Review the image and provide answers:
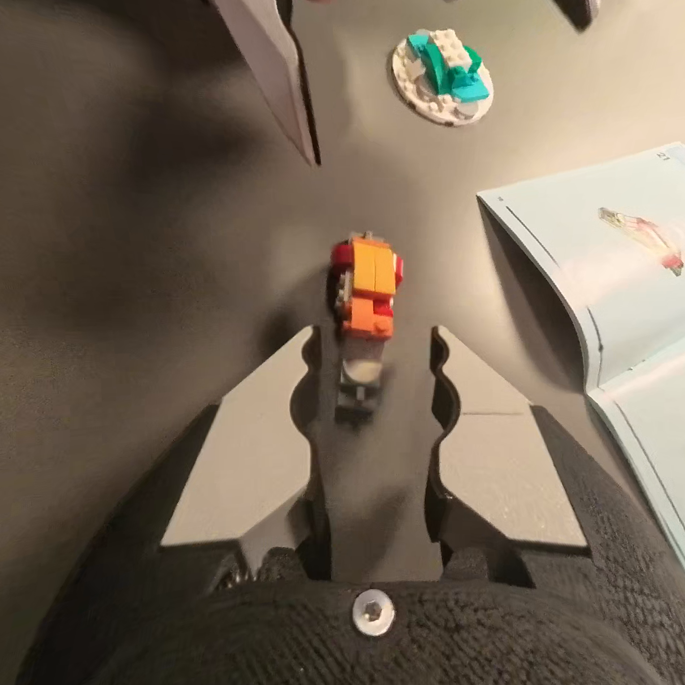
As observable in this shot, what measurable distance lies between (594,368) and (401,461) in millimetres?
107

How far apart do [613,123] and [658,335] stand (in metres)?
0.159

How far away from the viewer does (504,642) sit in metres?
0.043

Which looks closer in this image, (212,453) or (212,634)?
(212,634)

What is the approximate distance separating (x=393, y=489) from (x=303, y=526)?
0.258ft

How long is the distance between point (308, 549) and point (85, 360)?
107 mm

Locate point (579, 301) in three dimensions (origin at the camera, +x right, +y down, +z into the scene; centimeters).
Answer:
(11.6, -1.9, 16.4)

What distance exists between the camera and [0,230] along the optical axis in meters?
0.153

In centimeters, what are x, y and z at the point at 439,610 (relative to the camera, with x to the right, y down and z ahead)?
(1.4, 3.8, 4.7)

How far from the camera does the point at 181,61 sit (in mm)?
193

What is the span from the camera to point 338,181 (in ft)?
0.610

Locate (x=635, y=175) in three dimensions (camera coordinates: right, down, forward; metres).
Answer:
(0.185, -0.103, 0.214)

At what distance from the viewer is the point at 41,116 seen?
17.1cm

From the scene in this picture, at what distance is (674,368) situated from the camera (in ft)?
0.584

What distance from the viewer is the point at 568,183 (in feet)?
0.681

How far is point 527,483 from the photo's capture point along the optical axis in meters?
0.068

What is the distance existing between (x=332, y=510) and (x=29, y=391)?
11.4 centimetres

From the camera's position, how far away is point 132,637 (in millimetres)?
52

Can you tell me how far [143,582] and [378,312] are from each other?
0.345ft
